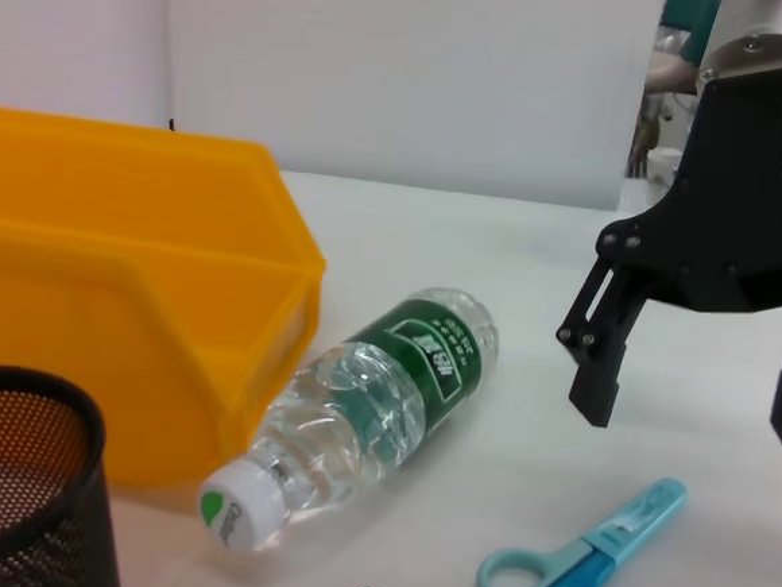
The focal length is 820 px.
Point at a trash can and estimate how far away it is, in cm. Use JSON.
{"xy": [127, 325], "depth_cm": 30.8}
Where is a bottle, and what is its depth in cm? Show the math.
Pixel: (368, 406)
Edge pixels: (299, 370), (396, 468)
Span in the image = sqrt((396 - 299)^2 + (468 - 370)^2) = 138 px
Real span: about 6.1 cm
Distance from the camera = focal length * real span / span in the image = 820 * 6.1 / 138 = 36.2 cm
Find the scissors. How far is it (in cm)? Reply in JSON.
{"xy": [569, 580], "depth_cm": 32.4}
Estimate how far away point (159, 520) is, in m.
0.347
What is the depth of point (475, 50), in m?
0.665
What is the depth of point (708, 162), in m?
0.319
